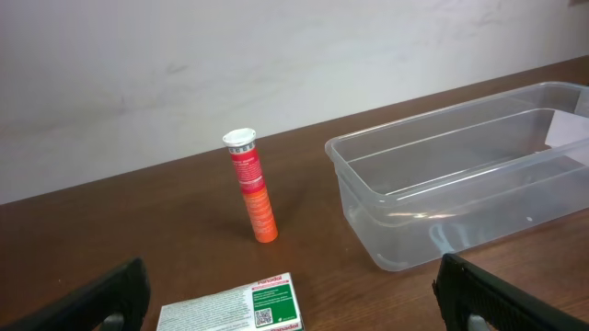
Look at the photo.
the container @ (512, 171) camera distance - 242mm
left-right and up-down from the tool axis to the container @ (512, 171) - Right 178mm and down 38mm
